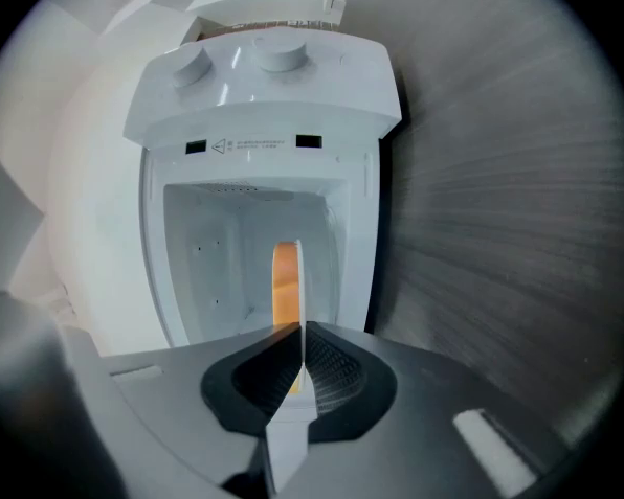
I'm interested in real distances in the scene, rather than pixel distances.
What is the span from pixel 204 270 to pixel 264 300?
7.97 inches

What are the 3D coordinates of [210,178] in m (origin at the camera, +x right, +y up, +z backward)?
(-0.090, 0.064, -0.119)

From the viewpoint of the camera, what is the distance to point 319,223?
353mm

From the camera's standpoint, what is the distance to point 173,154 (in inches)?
4.11

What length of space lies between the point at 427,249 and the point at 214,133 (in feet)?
0.650

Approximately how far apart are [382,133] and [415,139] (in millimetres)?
28

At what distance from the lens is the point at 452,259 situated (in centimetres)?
8.1

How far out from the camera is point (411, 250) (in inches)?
4.78

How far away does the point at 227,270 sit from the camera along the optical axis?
31.6cm

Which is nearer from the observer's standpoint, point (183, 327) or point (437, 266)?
point (437, 266)

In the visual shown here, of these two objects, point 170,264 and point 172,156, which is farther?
point 170,264

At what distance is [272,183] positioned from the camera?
15.3 centimetres

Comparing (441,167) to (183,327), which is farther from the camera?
(183,327)

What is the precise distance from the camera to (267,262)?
0.373 metres

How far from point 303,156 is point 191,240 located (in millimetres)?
178

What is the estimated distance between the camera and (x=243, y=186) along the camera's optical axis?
0.520 feet

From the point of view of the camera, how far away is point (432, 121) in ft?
0.257

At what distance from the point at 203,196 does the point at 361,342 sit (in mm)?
240

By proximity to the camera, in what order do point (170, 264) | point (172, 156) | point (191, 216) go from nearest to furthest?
point (172, 156), point (170, 264), point (191, 216)

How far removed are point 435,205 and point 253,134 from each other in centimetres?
15.3

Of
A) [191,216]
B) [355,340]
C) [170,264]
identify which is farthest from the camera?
[191,216]

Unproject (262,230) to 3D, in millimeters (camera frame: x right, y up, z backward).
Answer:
(-116, 44, -355)

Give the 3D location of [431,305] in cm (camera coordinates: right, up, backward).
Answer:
(8.7, -4.1, -9.7)
